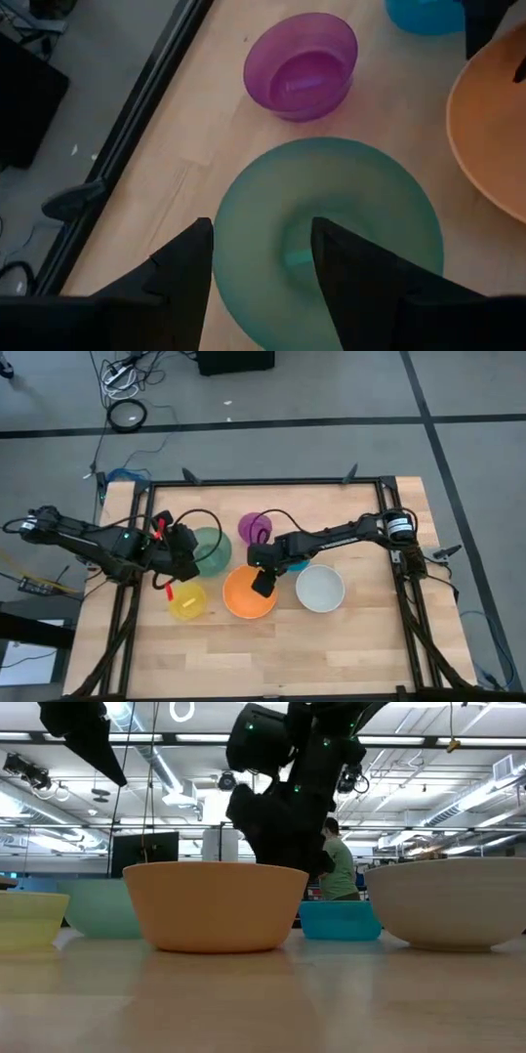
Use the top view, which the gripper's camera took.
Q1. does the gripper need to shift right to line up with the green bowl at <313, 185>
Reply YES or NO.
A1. YES

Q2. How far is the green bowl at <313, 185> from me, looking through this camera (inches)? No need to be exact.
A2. I'd say 11 in.

